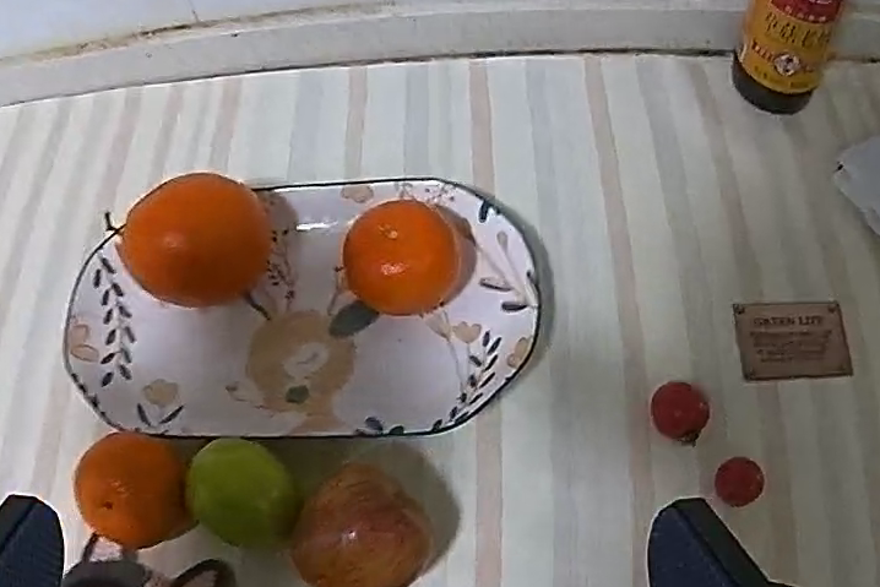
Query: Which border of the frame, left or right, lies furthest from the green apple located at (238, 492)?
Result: Right
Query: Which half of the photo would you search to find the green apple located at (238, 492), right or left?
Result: Left
